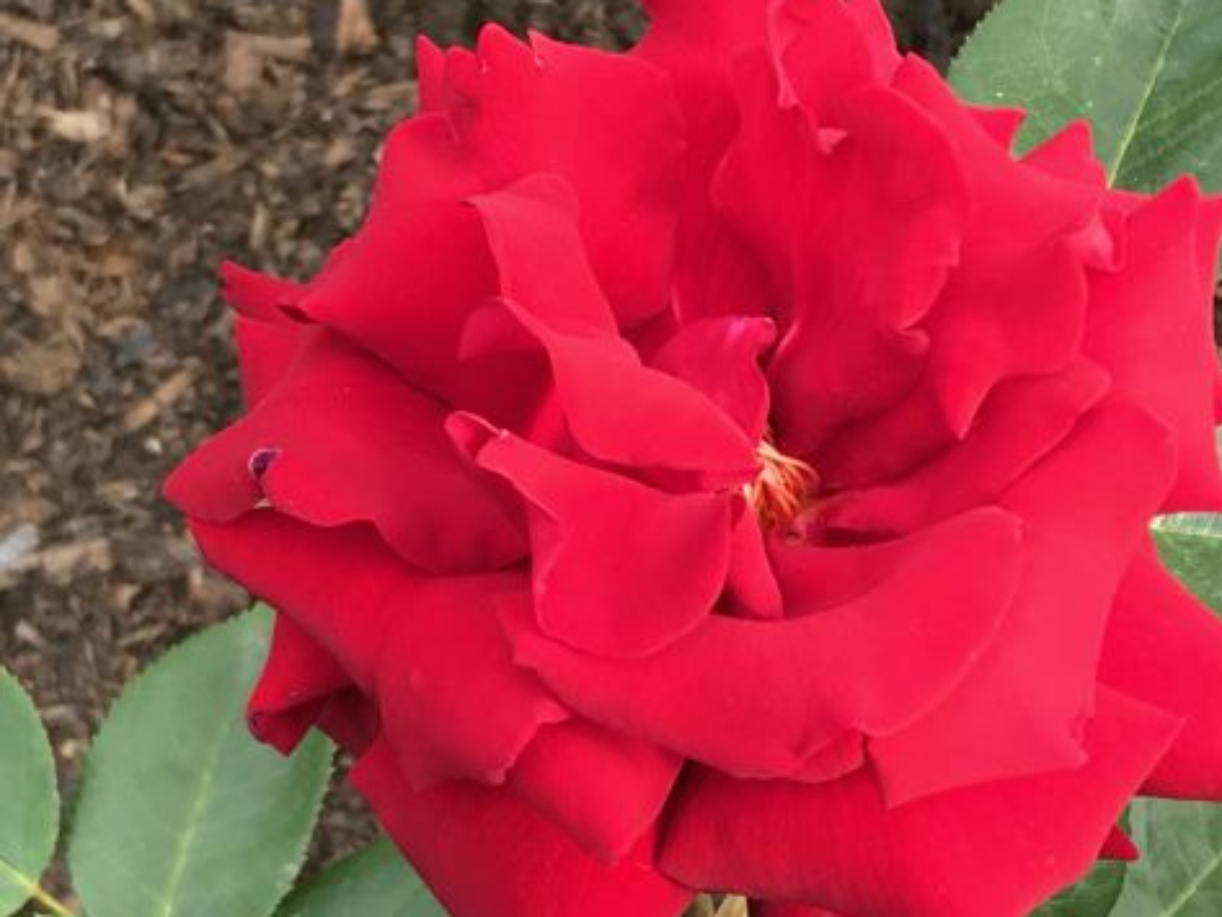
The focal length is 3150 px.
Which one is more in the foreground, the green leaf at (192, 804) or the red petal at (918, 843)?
The red petal.

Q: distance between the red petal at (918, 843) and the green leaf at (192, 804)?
13.8 cm.

